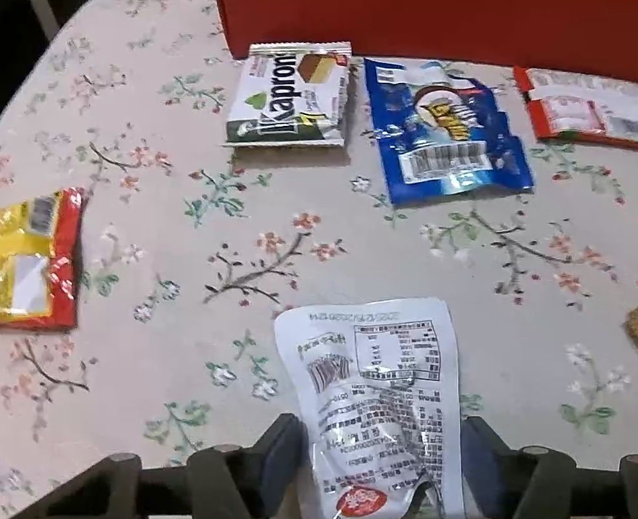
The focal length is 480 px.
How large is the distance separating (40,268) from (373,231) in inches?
6.04

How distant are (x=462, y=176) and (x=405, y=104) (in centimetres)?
4.9

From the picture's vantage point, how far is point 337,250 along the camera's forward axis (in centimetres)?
19.7

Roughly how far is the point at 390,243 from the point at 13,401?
0.600ft

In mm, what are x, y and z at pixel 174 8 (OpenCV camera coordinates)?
(-120, -201, 332)

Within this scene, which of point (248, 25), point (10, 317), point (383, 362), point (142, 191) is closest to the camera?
point (383, 362)

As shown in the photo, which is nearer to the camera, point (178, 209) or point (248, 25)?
point (178, 209)

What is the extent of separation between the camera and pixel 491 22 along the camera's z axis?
0.759 feet

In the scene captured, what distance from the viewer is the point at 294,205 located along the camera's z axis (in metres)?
0.212

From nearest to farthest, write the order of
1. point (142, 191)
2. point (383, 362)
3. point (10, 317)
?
point (383, 362) < point (10, 317) < point (142, 191)

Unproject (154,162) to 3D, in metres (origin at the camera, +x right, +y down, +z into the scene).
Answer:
(-0.086, -0.051, 0.237)

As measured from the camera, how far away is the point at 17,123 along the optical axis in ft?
0.930

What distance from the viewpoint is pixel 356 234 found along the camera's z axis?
201 mm

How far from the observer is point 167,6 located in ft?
1.103

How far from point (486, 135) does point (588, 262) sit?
7.4cm

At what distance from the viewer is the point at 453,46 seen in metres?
0.250

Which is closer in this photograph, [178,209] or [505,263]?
[505,263]

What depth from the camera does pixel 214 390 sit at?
6.75 inches

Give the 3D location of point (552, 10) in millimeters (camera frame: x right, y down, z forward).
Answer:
(122, -142, 215)

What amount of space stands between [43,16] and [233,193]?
49.3 cm

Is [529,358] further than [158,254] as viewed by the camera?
No

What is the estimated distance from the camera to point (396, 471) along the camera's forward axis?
5.32 inches
